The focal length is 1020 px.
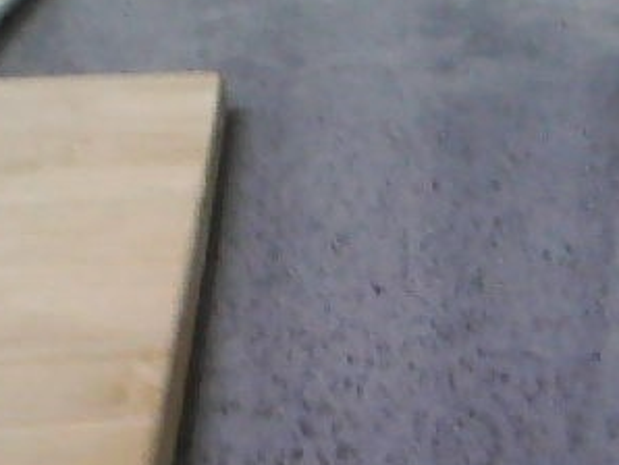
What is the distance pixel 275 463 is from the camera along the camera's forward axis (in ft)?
0.73

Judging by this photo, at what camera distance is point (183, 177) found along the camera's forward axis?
1.058 ft

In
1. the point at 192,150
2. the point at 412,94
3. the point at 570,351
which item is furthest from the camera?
the point at 412,94

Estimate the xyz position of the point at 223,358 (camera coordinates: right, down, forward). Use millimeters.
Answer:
(-22, 32, 260)

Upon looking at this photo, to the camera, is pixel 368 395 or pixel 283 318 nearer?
pixel 368 395

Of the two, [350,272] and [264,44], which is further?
[264,44]

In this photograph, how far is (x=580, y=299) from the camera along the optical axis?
27.8 cm

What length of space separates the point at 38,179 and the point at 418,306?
0.13 metres

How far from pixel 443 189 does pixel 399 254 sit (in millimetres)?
47

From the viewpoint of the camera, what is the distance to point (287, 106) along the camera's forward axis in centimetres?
41.9

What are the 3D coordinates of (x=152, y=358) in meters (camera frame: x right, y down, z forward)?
(-0.036, 0.029, 0.234)

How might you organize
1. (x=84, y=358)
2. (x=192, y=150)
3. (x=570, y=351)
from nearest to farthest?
1. (x=84, y=358)
2. (x=570, y=351)
3. (x=192, y=150)

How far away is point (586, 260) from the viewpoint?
0.30m

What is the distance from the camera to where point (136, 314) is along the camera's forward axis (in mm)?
250

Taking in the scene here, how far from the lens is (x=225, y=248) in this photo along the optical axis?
1.024ft

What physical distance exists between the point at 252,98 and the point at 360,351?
0.19 meters

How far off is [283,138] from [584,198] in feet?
0.38

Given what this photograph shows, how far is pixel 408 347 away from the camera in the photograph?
261 mm

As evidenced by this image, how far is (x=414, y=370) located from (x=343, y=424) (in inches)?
1.07

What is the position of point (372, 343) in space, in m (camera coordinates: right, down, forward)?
(0.016, 0.029, 0.264)

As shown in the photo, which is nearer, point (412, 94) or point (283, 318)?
point (283, 318)

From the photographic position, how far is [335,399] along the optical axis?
0.24m
